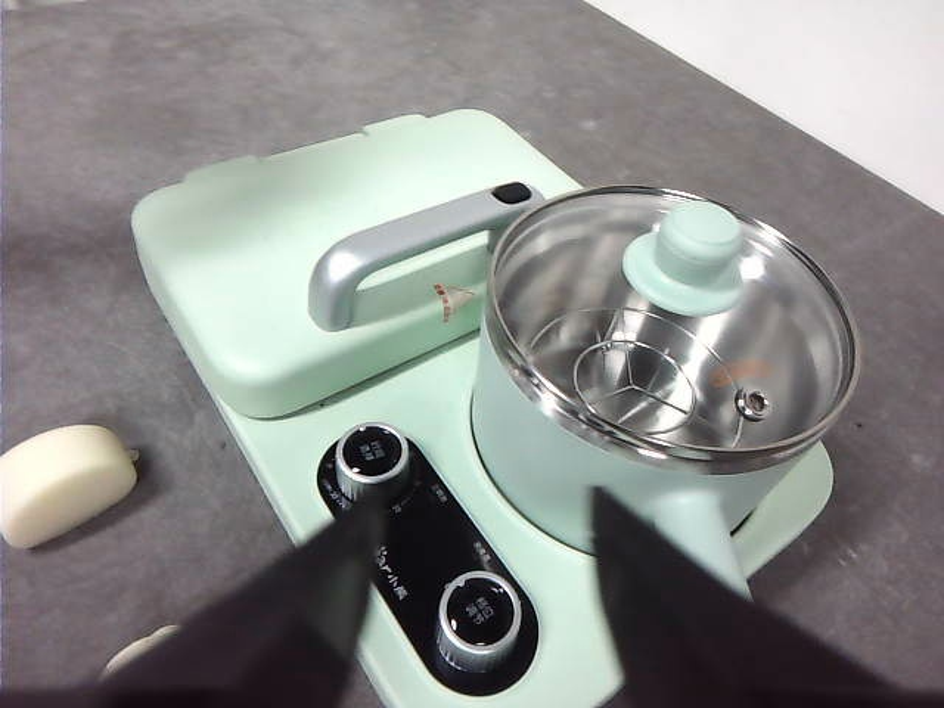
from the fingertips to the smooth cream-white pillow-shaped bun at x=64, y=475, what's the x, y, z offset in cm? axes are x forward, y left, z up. (19.2, 19.9, -2.9)
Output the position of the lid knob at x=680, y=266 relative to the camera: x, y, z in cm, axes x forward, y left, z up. (25.2, -7.5, 3.2)
